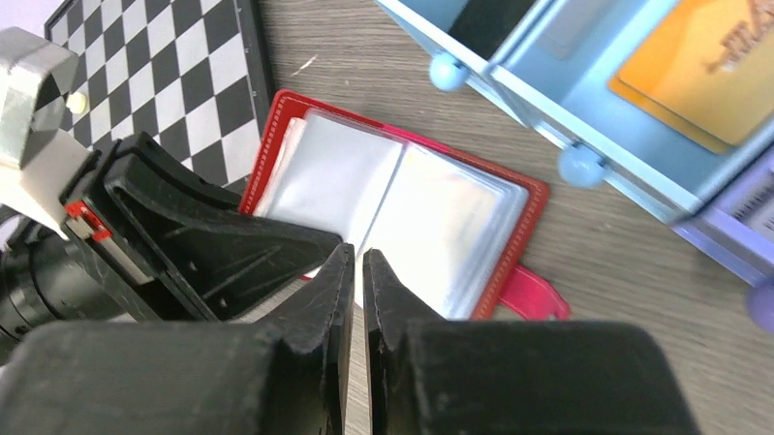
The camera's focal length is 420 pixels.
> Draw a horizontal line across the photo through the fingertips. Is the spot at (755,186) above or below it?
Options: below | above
above
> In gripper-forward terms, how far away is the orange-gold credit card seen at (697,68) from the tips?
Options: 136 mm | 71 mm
71 mm
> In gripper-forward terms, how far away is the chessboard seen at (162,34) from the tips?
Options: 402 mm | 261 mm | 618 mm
261 mm
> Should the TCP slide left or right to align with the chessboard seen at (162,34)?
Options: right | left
left
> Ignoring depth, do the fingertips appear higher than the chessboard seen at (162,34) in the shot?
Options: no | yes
no
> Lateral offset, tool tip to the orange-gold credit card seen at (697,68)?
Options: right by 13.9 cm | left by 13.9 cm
right by 13.9 cm
